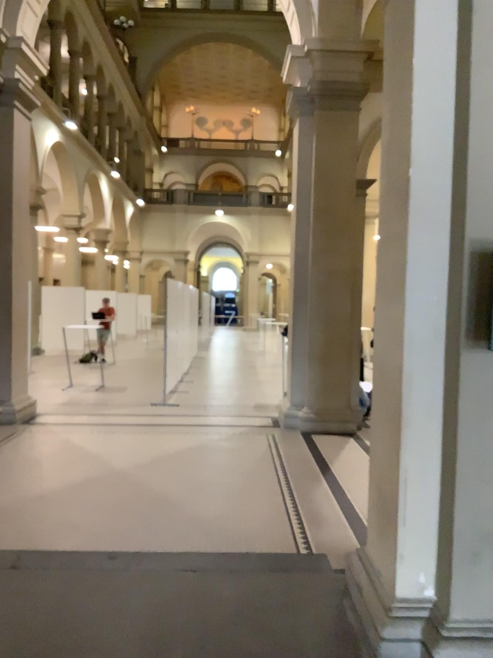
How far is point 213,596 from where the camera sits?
2.93 metres

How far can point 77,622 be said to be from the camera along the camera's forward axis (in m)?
2.68

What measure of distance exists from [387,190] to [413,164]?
1.27ft

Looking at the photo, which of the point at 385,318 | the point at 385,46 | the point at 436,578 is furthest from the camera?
the point at 385,46

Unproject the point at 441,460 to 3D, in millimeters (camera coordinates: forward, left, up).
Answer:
(2357, -836, -589)

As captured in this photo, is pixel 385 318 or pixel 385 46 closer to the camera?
pixel 385 318

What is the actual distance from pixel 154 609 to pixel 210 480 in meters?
1.99

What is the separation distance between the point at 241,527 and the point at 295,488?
3.04ft

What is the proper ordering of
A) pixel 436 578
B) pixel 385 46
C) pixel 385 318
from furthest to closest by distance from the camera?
pixel 385 46
pixel 385 318
pixel 436 578

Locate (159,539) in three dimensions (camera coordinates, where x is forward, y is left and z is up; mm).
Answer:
(3574, 557, -1407)

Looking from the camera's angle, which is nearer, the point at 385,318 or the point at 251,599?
the point at 385,318

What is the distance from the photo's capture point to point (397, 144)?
2551 millimetres

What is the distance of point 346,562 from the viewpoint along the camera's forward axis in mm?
3357

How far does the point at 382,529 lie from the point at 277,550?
3.36 ft

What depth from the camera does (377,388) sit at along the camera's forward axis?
2.88m

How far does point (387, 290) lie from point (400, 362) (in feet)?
1.33

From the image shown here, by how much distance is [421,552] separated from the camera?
242 cm

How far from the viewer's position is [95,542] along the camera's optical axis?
3.51 m

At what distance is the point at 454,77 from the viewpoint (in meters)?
2.29

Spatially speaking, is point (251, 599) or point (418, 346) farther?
point (251, 599)

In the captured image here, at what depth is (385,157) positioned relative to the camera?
2836 mm

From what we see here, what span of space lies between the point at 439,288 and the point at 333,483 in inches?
114

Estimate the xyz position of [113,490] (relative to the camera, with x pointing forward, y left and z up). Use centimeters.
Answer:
(443, 106, -135)
